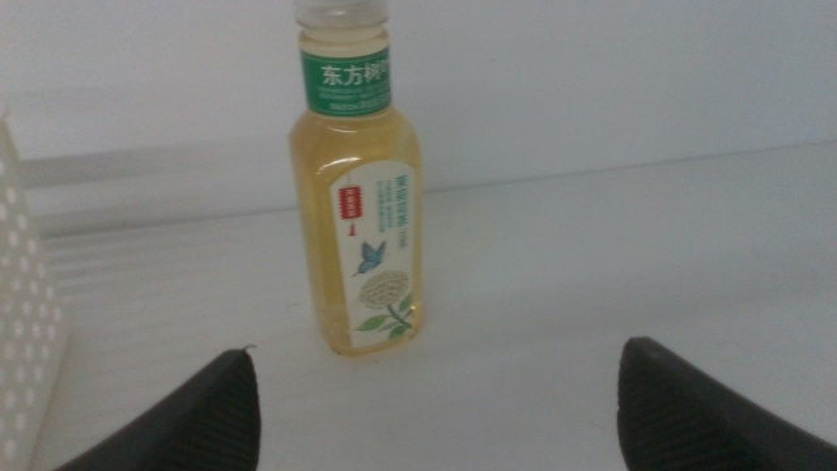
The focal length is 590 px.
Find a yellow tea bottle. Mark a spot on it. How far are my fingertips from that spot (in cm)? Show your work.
Where the fingertips would meet: at (443, 381), depth ≈ 11.9 cm
Yellow tea bottle: at (356, 151), depth ≈ 27.4 cm
Forward = object depth - fingertip depth = 27.4 - 11.9 = 15.5 cm
Right of the fingertips ≈ -3.6 cm
Down from the fingertips ≈ -6.9 cm
Distance = √(forward² + right² + down²) = √(15.5² + (-3.6)² + (-6.9)²) = 17.3 cm
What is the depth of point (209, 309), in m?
0.387
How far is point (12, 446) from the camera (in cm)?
28.5
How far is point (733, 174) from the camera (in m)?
0.520
